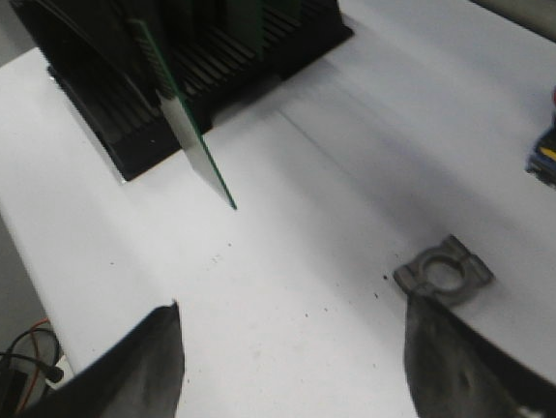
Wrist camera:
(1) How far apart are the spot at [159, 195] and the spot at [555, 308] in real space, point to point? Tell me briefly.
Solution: It comes to 30.9 cm.
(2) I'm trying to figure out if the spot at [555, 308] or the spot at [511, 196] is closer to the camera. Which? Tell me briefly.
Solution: The spot at [555, 308], I think.
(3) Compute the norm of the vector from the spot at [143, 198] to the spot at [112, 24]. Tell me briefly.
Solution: I get 24.7 cm.
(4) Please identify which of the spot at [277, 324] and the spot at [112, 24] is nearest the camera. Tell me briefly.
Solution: It's the spot at [112, 24].
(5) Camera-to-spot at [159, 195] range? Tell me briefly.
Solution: The camera is 41.1 cm from the spot at [159, 195].
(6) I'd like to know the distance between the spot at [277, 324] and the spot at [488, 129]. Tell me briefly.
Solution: My estimate is 23.5 cm.
